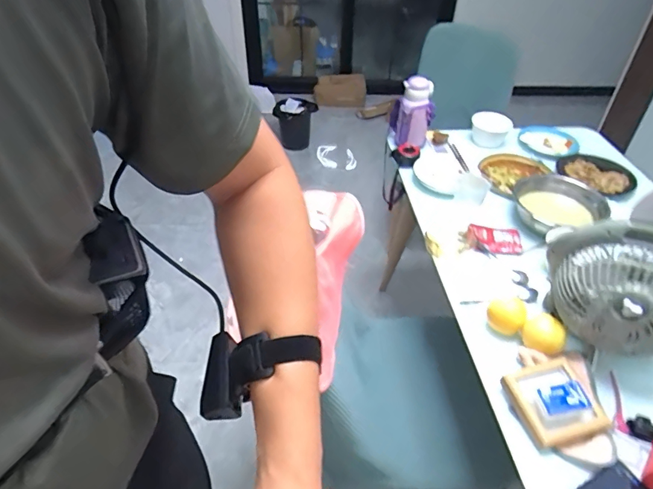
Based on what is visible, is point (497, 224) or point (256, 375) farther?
point (497, 224)

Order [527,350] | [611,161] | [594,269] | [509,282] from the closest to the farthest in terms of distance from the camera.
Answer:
[594,269], [527,350], [509,282], [611,161]

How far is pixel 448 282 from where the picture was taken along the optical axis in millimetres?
937

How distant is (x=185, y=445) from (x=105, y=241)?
38.9 centimetres

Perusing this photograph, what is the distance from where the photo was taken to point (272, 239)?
1.244ft

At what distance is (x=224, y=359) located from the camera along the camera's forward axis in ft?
1.263

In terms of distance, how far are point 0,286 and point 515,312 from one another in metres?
0.815

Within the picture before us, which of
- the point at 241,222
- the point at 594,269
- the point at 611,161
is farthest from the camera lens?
the point at 611,161

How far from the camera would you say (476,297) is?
923mm

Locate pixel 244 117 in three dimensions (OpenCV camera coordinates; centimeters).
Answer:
(-6.4, -10.0, 35.2)

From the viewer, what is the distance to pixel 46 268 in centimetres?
24.8

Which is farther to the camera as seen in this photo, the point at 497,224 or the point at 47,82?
the point at 497,224

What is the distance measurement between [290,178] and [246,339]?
0.147 meters

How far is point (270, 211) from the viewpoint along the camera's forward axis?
38.5 cm

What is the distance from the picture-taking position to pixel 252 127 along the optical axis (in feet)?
1.200

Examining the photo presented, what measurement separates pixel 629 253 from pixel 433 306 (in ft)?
3.536

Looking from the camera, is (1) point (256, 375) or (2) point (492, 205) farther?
(2) point (492, 205)

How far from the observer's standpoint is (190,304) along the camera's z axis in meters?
1.833

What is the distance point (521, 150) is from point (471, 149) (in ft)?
0.490

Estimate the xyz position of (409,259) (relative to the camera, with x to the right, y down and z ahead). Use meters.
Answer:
(0.358, 0.066, 1.935)

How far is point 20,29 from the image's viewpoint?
0.190m

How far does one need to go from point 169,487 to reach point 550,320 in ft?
2.163

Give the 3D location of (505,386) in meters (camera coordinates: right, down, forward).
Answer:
(0.294, 0.234, 0.732)
